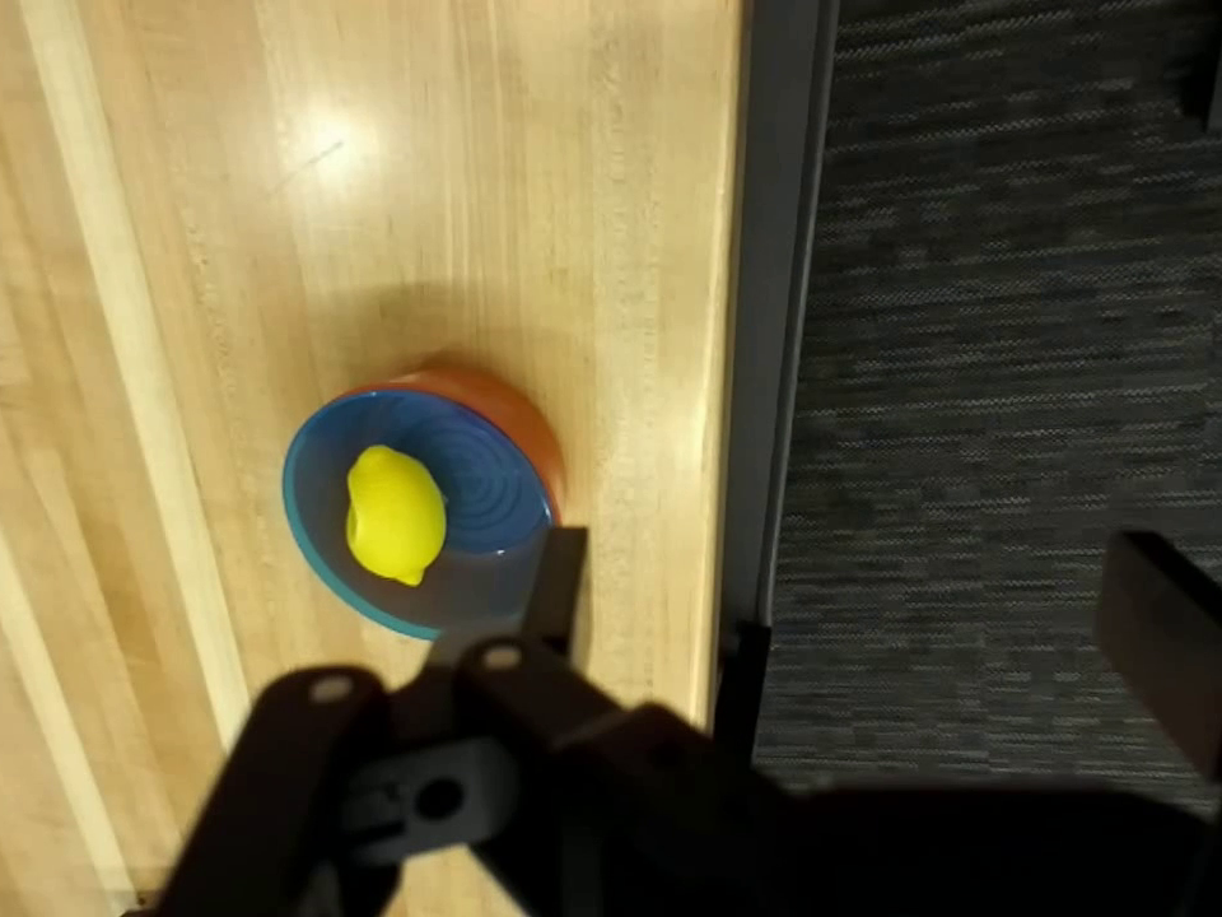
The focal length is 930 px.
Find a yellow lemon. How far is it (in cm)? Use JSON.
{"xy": [395, 513], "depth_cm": 37.7}
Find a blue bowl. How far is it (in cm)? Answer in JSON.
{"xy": [474, 587], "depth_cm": 40.1}
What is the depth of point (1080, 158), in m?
1.248
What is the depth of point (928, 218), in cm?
132.6
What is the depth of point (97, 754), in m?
0.591
